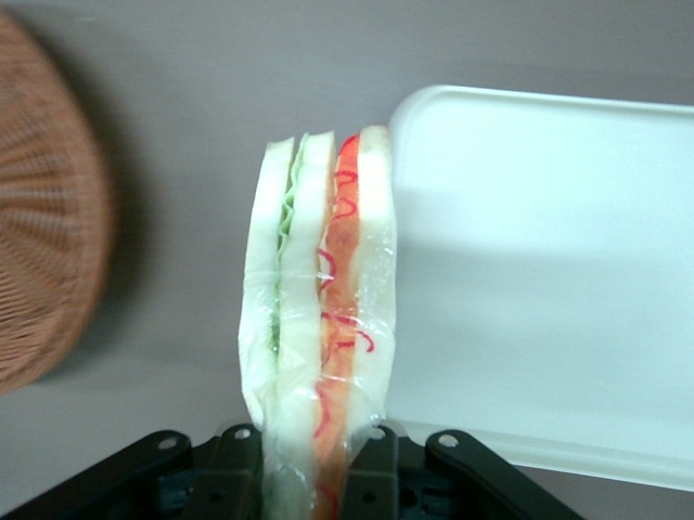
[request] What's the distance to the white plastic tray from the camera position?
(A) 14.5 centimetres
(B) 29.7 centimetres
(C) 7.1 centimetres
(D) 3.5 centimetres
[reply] B
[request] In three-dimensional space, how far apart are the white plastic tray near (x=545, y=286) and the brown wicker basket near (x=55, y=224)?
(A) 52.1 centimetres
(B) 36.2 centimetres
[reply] B
